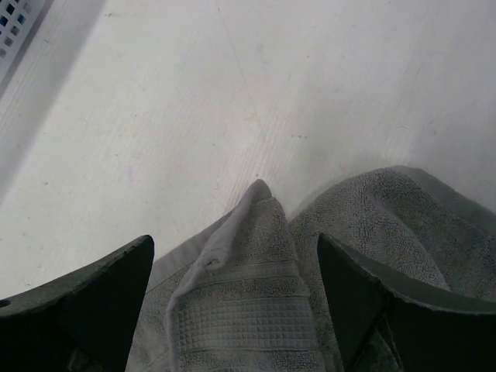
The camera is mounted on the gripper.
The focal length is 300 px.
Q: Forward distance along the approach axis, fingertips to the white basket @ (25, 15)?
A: 7.4 inches
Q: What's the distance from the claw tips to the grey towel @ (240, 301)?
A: 2.8 inches
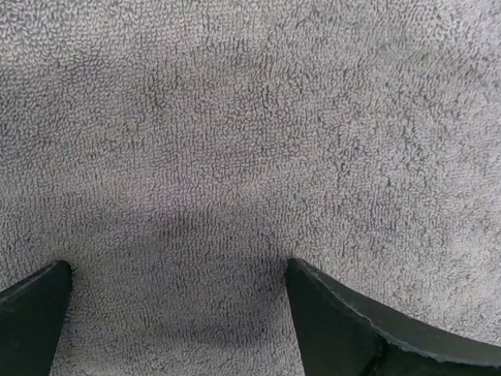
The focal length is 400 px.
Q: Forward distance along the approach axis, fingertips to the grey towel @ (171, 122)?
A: 1.1 inches
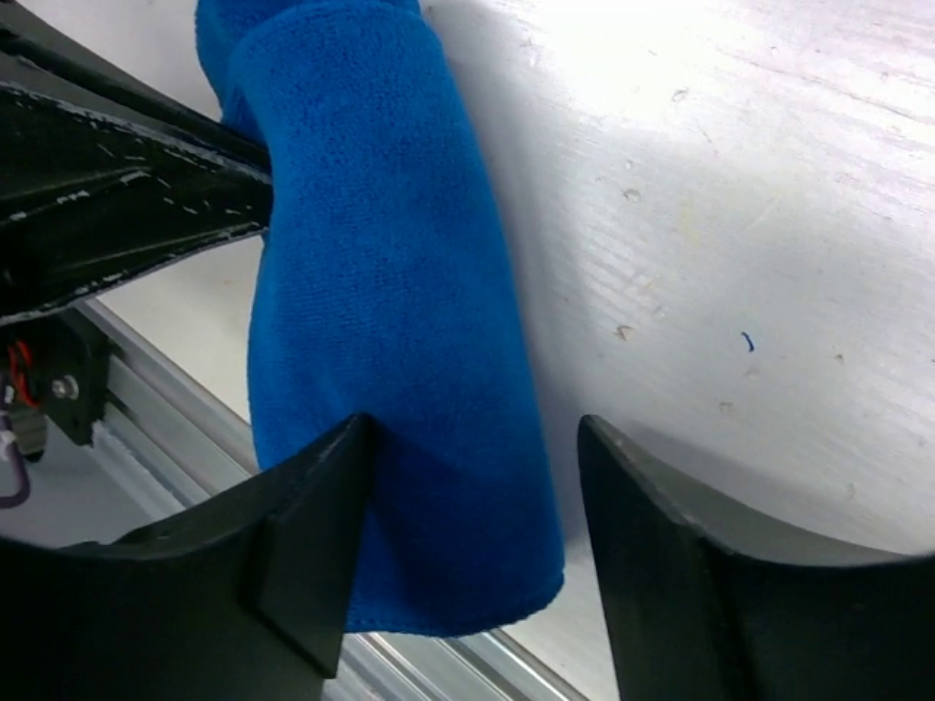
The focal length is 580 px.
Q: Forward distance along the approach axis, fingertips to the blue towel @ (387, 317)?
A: 0.4 inches
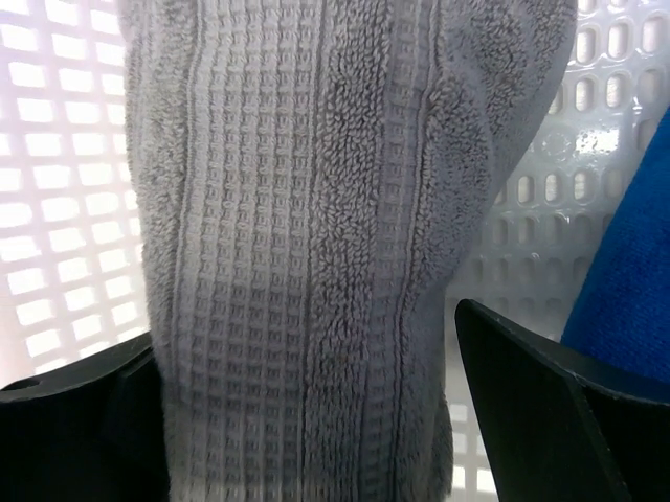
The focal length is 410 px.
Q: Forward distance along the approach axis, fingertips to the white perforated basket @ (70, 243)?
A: 0.4 inches
